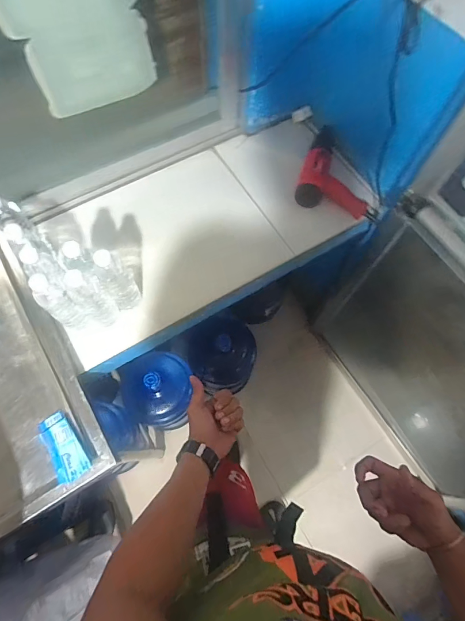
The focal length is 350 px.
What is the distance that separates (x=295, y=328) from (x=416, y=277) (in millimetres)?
810

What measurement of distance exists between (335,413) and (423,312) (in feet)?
2.856

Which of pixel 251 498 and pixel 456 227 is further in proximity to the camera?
pixel 251 498

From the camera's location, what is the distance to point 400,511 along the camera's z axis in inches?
19.70

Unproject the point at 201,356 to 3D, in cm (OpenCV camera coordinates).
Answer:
(-11.8, 17.4, 133.3)

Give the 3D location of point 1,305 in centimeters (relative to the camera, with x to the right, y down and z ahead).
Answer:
(-52.0, -1.2, 79.7)

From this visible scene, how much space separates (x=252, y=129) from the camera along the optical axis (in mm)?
1051

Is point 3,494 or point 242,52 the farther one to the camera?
point 242,52

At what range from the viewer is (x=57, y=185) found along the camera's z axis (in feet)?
2.934

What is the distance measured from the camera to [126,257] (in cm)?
88.4

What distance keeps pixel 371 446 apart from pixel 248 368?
730 mm

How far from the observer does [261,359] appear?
5.433 ft

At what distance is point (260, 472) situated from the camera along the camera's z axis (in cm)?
150.1

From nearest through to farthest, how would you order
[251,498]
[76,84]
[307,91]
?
1. [76,84]
2. [251,498]
3. [307,91]

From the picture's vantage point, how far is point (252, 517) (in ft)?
2.685

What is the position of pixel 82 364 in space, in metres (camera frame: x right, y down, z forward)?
(-0.334, 0.119, 0.787)

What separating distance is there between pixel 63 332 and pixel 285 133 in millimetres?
821

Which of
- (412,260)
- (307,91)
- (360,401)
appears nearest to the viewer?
(307,91)

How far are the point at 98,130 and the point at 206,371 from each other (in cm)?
85.1

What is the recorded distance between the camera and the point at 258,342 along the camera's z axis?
165.0 cm

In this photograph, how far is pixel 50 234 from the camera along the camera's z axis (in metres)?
0.922

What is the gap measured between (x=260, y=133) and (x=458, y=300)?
4.398ft
